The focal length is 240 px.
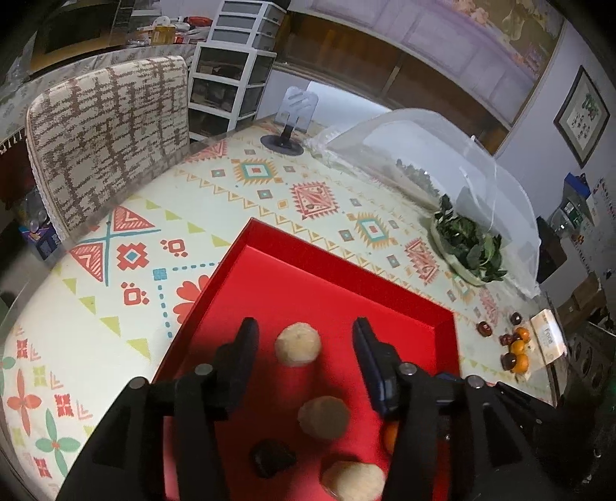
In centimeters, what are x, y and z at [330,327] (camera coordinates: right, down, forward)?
(2.0, 5.6, 19.5)

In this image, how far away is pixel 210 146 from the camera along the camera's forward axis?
1.034 ft

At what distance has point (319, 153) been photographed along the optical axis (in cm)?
39.6

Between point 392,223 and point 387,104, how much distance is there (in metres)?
1.253

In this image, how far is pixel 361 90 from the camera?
3.750 feet

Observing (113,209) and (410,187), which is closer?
(113,209)

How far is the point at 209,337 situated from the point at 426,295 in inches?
10.06

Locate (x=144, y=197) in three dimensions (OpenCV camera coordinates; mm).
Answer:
(-178, -71, 210)

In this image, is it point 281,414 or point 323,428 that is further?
point 281,414

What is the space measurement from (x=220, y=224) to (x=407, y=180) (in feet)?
1.222

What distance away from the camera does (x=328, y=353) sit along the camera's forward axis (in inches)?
7.07

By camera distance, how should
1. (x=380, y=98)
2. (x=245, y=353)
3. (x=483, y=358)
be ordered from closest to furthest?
(x=245, y=353)
(x=483, y=358)
(x=380, y=98)

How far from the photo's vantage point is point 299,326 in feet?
0.537

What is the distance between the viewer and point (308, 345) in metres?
0.156

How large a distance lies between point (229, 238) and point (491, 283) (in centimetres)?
50.6

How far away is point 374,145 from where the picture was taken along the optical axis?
411 mm

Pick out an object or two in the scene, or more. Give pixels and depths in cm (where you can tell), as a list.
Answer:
- dark fruit (272, 457): 9.9 cm
- clear dome cover (424, 154)
- woven chair (112, 143)
- round tan fruit (297, 344): 15.5 cm
- red tray (339, 270): 21.2 cm

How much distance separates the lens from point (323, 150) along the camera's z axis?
1.323 ft
